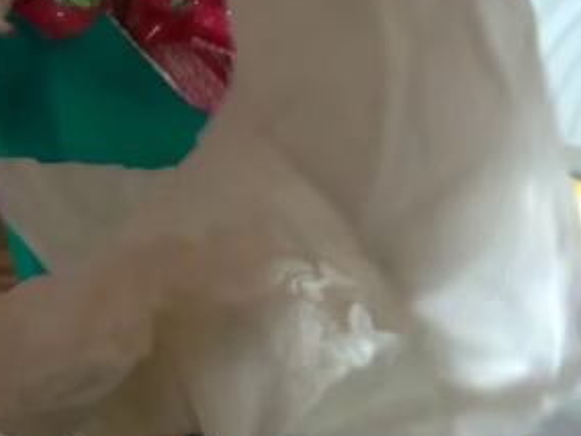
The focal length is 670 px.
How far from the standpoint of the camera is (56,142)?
0.18 metres

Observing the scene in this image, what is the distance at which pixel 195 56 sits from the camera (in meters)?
0.17

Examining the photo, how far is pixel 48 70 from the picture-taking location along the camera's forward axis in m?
0.17

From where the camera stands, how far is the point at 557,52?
0.567ft

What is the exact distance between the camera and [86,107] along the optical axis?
0.580 feet

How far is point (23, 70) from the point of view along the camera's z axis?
17.1cm

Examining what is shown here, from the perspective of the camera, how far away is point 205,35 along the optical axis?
0.531ft

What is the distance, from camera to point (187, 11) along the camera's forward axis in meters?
0.16

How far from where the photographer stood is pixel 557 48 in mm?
173
